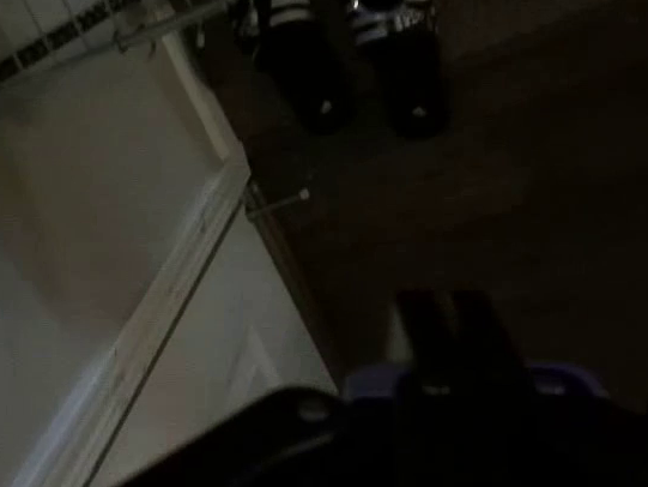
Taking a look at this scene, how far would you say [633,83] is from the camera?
4.047 feet

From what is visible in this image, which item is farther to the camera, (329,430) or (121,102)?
(121,102)

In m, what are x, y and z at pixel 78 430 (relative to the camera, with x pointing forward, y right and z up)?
(0.724, -0.207, -0.157)

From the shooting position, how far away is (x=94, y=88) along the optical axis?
0.914m

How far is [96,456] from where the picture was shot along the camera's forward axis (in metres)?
0.735

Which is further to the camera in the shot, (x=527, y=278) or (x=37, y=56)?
(x=527, y=278)

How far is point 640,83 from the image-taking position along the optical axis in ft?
4.042

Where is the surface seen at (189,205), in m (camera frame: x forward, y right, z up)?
(1.066, -0.164, 0.046)

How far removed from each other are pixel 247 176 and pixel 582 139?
480 mm

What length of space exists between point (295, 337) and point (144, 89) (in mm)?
450

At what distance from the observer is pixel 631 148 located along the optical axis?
127.2cm

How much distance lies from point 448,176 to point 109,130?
57.4 cm

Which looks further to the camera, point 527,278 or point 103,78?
point 527,278

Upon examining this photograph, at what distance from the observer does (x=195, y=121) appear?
1.148 metres

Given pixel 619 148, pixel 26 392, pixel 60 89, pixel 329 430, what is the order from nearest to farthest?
pixel 329 430 → pixel 26 392 → pixel 60 89 → pixel 619 148

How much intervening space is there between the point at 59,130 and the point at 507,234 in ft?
2.469

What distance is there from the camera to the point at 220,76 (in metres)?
1.282

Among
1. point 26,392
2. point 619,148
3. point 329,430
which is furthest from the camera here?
point 619,148

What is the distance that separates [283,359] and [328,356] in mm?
228

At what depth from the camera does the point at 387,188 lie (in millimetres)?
1342

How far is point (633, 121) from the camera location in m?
1.257

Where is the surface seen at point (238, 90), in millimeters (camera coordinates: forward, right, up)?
(1286, -125, 222)

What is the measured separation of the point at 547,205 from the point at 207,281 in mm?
557
